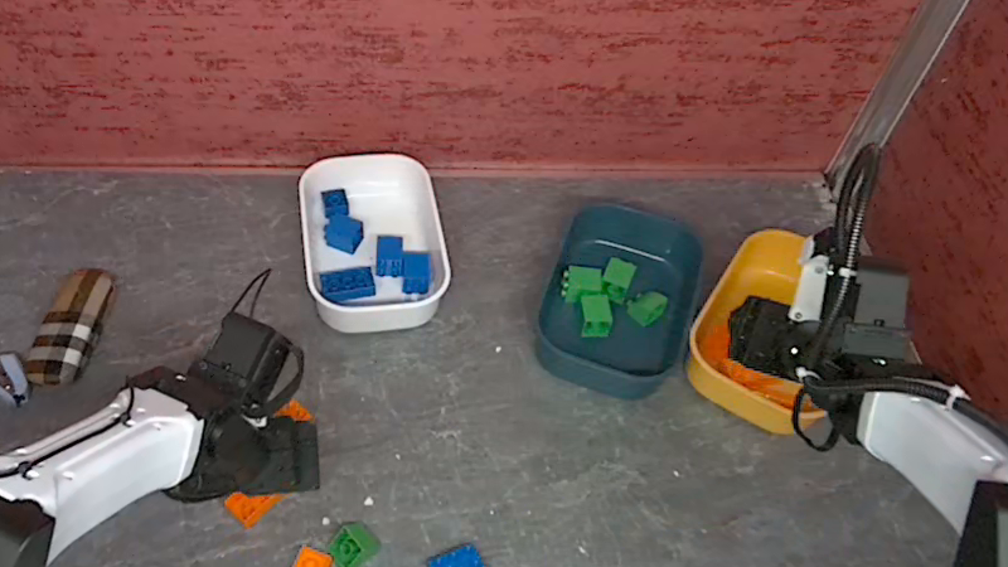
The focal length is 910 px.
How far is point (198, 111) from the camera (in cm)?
118.7
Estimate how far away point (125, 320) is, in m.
1.090
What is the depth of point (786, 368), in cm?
82.4
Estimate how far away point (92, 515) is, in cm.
56.0
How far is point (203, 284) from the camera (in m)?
1.129
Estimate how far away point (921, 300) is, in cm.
111.4
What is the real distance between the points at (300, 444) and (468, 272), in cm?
37.4
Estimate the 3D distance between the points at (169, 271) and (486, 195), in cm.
42.7
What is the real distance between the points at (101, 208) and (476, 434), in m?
0.579
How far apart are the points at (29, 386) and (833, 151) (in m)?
1.078
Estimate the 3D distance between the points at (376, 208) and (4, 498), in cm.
75.0
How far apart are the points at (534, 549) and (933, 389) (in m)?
0.407
